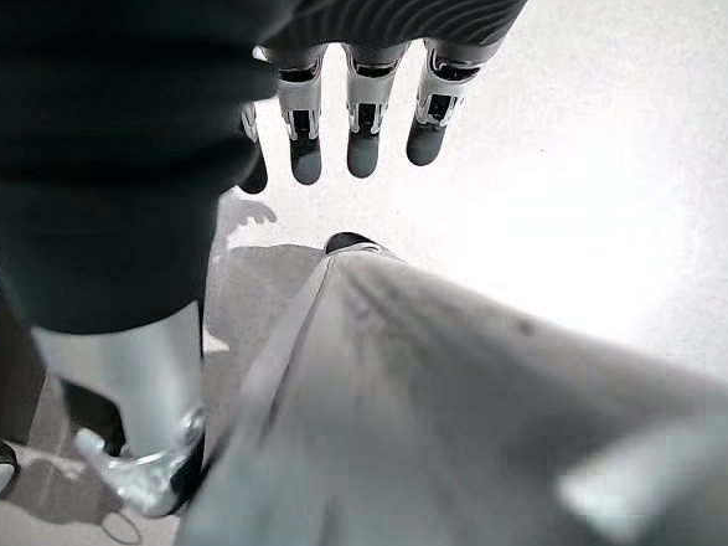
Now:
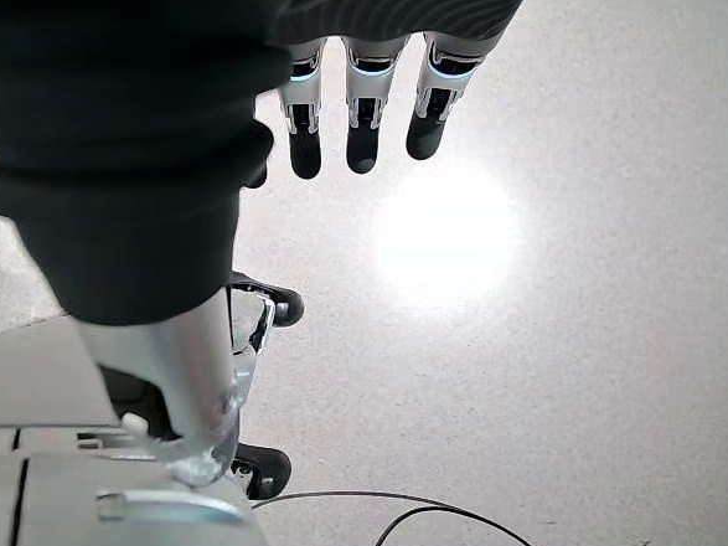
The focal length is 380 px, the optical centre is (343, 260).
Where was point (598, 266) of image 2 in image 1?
out of view
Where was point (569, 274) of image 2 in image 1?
out of view
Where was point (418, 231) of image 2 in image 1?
[602, 271]
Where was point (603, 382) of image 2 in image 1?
out of view
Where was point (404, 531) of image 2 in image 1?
out of view
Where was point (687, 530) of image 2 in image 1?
out of view
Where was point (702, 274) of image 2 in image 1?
out of view
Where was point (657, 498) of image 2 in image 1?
out of view
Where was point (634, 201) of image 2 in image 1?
out of view
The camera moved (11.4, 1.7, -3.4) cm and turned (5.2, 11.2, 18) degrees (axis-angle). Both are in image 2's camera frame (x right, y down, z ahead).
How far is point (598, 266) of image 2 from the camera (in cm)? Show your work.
Match in image 1: out of view, so can't triangulate
Estimated depth: about 58.3 cm
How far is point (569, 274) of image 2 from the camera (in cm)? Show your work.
Match in image 1: out of view, so can't triangulate
Estimated depth: about 58.3 cm
